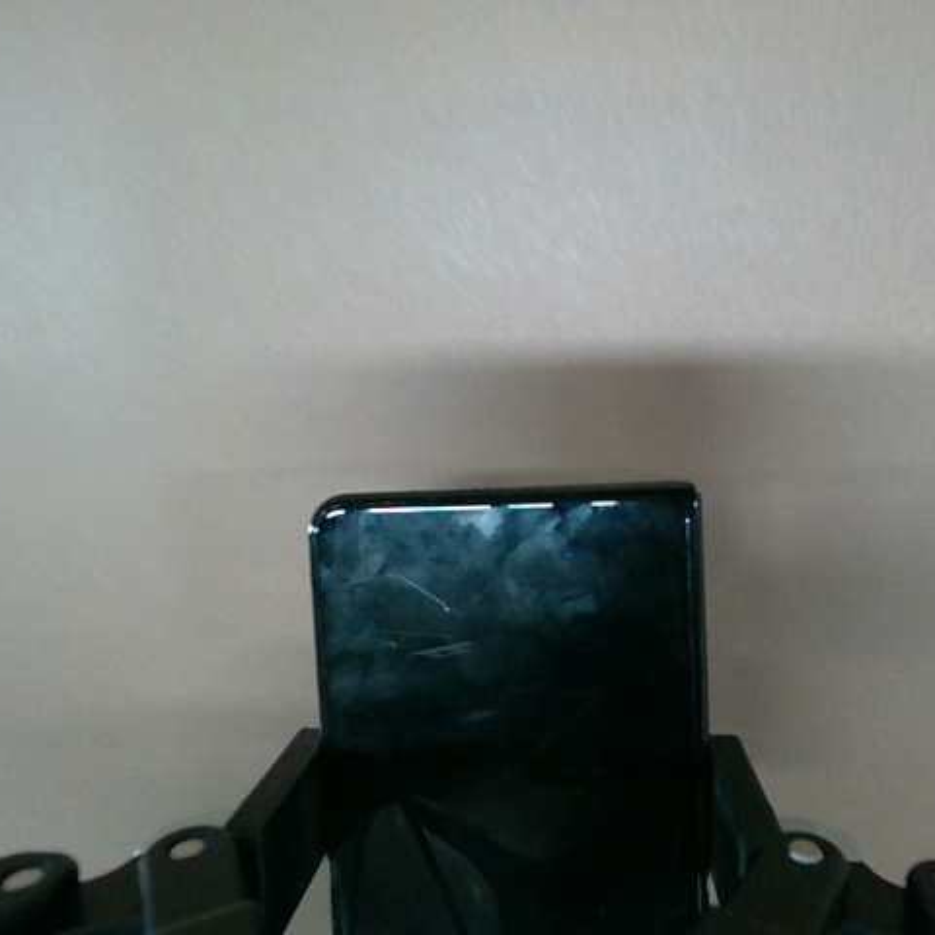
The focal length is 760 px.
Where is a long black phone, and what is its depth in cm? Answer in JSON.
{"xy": [511, 634], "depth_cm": 13.5}
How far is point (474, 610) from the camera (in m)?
0.135
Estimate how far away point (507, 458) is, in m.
0.196
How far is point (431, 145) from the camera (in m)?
0.181
